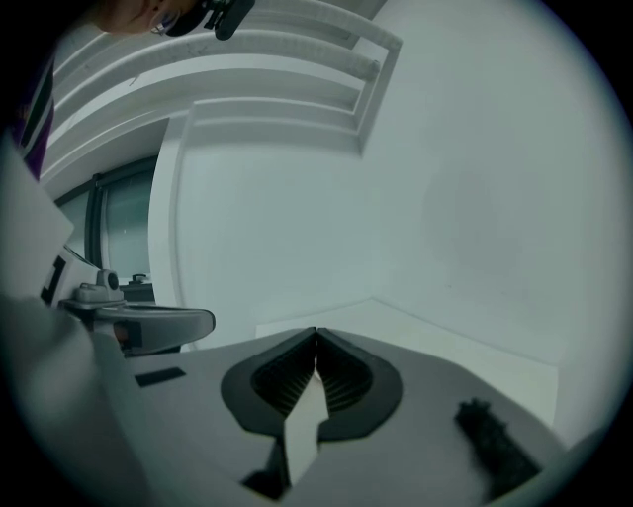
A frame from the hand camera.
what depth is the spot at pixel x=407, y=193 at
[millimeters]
526

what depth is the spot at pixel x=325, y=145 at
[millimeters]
699

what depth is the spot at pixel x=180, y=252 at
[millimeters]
490

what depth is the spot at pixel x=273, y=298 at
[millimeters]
620

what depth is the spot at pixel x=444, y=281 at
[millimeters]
411

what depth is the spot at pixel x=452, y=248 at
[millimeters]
382

